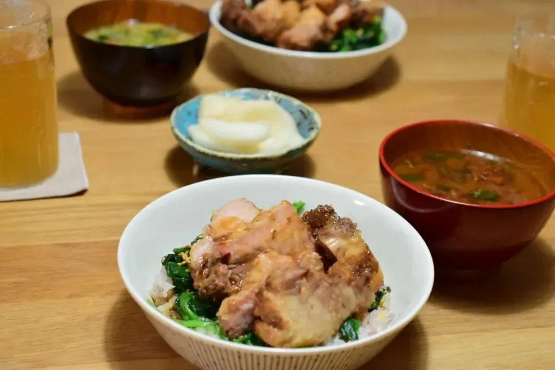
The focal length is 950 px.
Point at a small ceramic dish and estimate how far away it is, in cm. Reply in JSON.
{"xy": [246, 161], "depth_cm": 62.2}
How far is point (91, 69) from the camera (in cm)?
71.6
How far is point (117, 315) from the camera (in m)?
0.538
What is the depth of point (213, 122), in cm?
65.5
